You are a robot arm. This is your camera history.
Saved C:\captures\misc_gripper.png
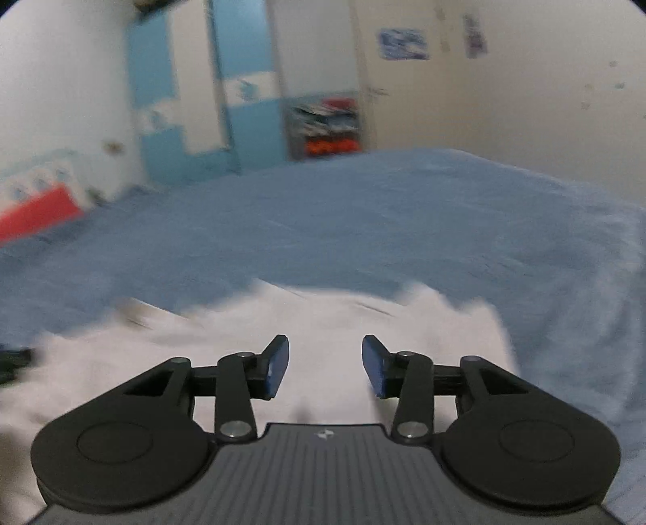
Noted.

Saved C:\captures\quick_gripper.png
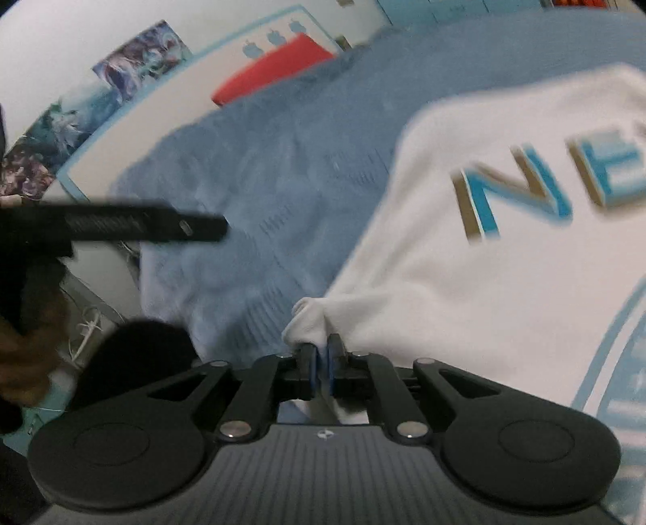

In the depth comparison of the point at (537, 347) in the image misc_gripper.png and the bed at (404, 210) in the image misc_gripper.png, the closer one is the point at (537, 347) in the image misc_gripper.png.
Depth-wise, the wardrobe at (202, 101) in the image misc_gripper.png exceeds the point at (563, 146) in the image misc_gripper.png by 67.0 cm.
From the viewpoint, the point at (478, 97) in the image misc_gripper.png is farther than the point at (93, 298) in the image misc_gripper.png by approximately 140.5 cm.
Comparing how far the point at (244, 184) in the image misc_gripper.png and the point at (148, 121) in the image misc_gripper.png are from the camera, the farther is the point at (148, 121) in the image misc_gripper.png.
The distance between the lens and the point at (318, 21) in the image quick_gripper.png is 139.0 cm.
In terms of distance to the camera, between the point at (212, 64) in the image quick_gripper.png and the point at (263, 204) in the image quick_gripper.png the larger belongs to the point at (212, 64) in the image quick_gripper.png.
